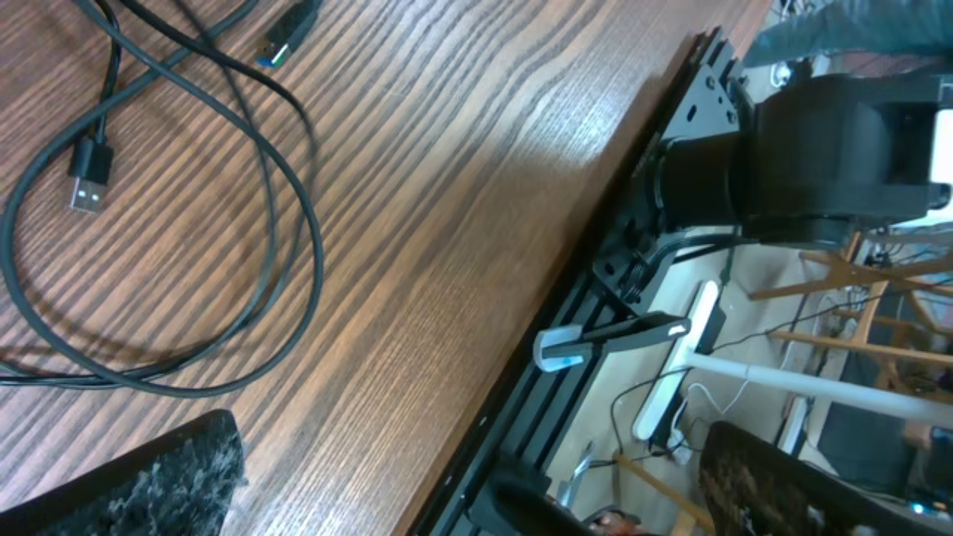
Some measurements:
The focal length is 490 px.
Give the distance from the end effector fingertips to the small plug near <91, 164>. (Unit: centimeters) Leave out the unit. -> 20.5
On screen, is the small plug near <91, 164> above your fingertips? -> yes
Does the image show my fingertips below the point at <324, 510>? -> no
